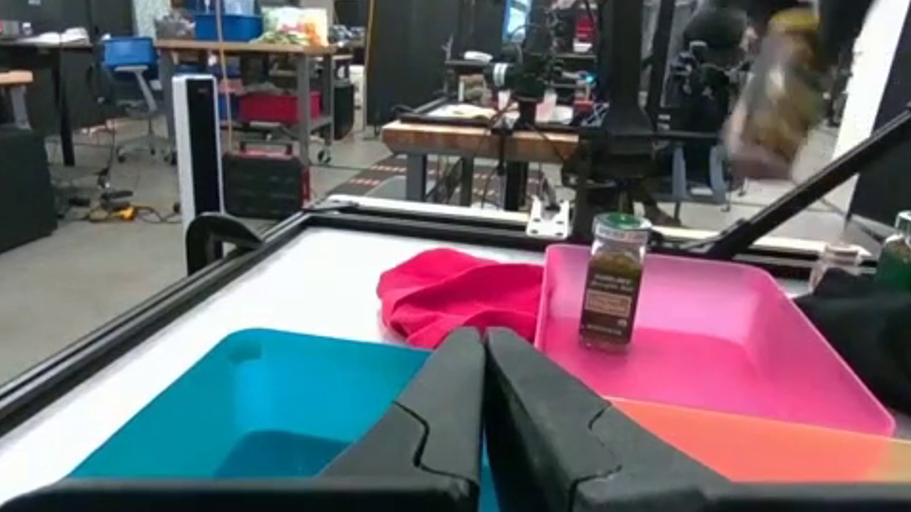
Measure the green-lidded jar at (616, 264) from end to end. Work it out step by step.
Real span ≈ 11.2 cm
Edges: (604, 348), (624, 213)
Span in pixels = √((624 − 604)² + (348 − 213)²) = 136 px
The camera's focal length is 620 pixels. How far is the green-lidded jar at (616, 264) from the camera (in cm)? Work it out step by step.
Distance = focal length × real span / span in pixels = 620 × 11.2 / 136 = 51.1 cm
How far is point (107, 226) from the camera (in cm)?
351.5
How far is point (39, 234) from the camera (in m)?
3.230
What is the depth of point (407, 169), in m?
1.955
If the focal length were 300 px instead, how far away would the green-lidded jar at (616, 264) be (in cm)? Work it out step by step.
Distance = focal length × real span / span in pixels = 300 × 11.2 / 136 = 24.7 cm
